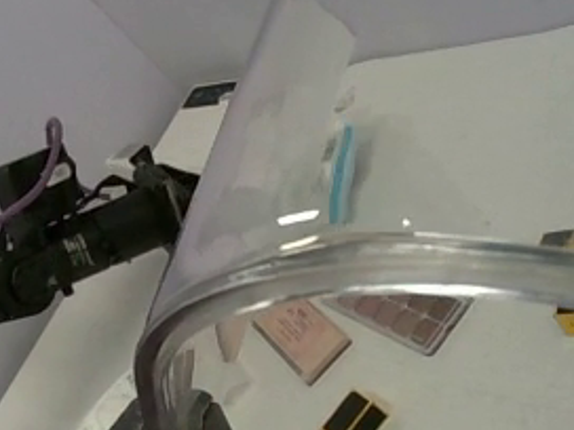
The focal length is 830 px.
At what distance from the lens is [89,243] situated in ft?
2.27

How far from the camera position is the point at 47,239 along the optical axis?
0.68 m

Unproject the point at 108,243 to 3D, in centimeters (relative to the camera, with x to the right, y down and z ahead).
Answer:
(-15.2, 2.4, 70.0)

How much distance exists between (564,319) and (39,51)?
0.68m

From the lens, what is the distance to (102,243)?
697 mm

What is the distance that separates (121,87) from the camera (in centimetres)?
103.0

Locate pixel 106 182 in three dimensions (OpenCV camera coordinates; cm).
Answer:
(-16.9, -3.0, 77.2)

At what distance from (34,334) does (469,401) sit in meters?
0.59

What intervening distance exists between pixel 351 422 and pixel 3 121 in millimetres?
576

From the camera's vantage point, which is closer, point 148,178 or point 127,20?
point 148,178

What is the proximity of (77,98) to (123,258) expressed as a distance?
0.34m

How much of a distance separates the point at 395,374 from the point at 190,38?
54.6 cm

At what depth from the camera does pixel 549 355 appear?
1.685 feet

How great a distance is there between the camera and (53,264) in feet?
2.22

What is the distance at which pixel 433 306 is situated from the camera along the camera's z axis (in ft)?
1.93

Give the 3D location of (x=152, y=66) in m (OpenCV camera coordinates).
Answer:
(-0.170, -0.185, 1.060)

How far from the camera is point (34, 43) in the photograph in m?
0.95

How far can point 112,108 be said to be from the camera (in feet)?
3.35

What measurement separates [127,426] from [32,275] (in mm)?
573
